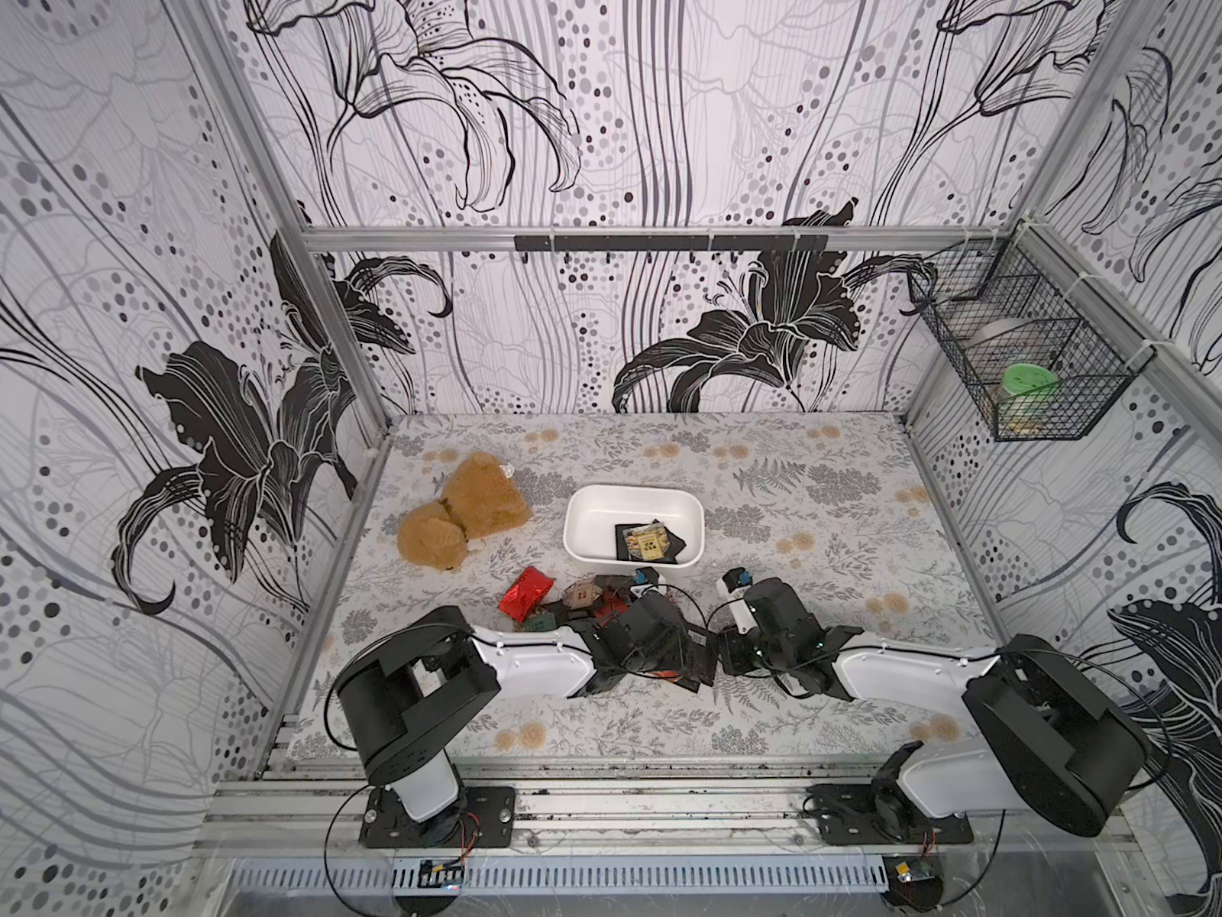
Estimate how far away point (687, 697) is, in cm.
85.8
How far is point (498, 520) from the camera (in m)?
1.009
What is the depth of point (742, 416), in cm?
125.0
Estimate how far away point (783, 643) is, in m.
0.701
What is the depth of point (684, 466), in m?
1.157
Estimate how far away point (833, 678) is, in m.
0.637
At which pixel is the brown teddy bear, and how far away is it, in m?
(483, 497), 0.971 m
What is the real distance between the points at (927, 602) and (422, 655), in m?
0.836
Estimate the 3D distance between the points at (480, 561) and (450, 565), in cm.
5.7
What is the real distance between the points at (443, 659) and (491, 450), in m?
0.717
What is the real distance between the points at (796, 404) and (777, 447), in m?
0.134
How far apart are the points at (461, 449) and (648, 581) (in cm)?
56.7
